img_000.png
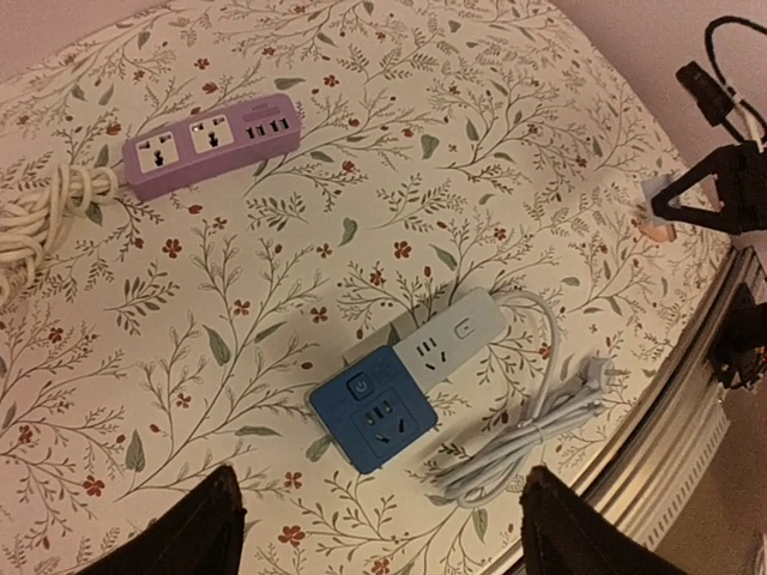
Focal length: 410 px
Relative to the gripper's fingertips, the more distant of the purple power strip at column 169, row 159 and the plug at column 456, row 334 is the purple power strip.
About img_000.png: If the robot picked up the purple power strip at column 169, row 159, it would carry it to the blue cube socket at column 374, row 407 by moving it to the right in the frame.
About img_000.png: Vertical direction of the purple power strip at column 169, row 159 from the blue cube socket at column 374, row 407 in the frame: up
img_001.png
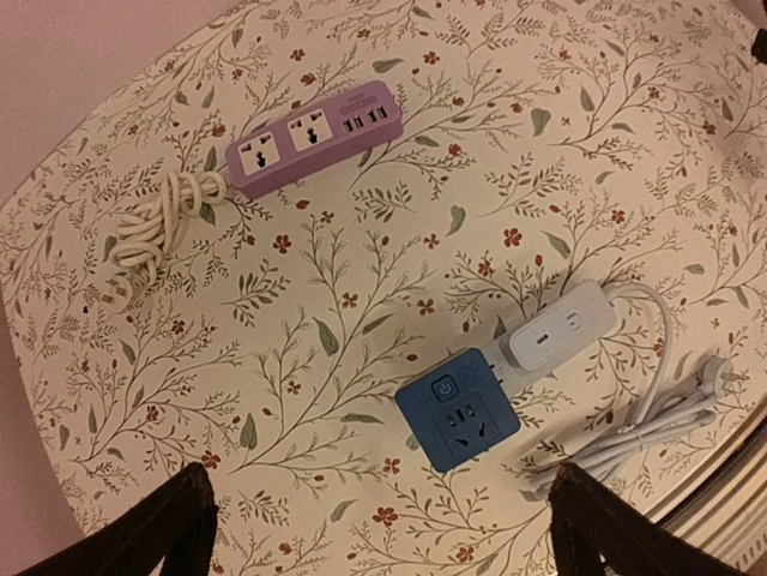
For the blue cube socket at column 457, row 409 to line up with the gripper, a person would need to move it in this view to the left.
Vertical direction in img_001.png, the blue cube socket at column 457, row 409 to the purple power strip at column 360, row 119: up.
